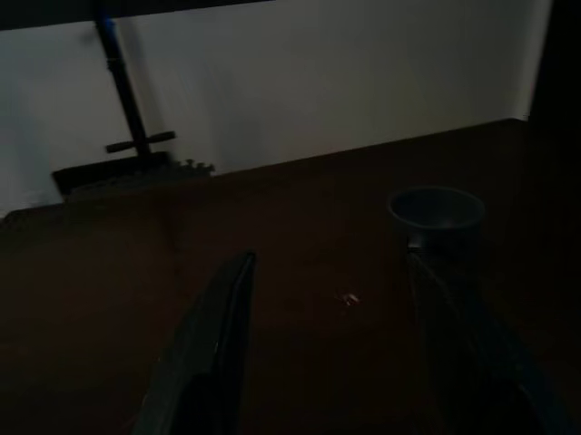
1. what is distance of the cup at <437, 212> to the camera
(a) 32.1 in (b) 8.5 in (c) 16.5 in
(c) 16.5 in
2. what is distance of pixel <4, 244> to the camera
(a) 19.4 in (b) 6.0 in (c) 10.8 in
(a) 19.4 in
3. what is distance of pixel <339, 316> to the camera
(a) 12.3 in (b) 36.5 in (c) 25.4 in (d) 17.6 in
(a) 12.3 in
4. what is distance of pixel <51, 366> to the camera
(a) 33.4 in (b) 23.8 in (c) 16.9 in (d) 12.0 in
(d) 12.0 in
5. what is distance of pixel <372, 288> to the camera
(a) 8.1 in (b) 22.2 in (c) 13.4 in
(c) 13.4 in
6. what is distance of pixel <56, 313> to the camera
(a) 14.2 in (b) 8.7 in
(a) 14.2 in
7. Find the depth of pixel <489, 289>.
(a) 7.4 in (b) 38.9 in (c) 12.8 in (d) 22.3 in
(c) 12.8 in
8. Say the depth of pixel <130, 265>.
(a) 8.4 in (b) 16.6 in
(b) 16.6 in
